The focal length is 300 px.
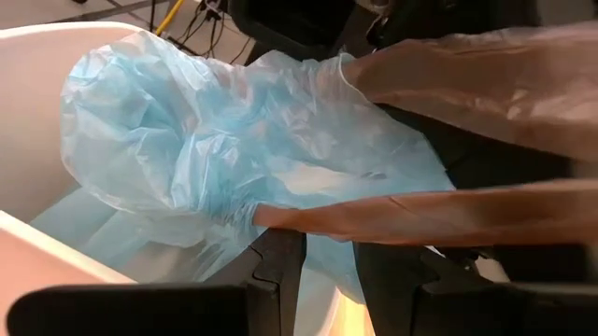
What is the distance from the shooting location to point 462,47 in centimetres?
8.1

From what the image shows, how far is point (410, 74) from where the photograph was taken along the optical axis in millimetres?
94

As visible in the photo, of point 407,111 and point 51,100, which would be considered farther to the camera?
point 51,100

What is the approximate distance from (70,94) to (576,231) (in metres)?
0.177

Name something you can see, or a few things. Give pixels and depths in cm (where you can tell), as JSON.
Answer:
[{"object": "pale-blue liner bag", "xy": [215, 140], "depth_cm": 13.7}, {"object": "thin brownish sheet", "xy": [486, 76]}]

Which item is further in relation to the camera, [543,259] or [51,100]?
[51,100]

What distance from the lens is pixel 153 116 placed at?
14.1 centimetres

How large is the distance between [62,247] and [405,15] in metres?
0.143

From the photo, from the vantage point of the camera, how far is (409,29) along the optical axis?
0.309 feet

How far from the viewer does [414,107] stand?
9.6 centimetres

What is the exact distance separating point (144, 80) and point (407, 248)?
135 millimetres

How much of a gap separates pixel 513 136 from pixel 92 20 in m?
2.728

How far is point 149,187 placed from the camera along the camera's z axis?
13.8cm

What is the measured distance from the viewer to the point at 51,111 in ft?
0.658

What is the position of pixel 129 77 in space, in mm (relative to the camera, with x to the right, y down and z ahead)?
(-80, -44, 139)

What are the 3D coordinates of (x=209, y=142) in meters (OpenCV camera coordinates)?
(-0.042, -0.013, 0.137)

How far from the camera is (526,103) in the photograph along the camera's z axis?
0.070 metres
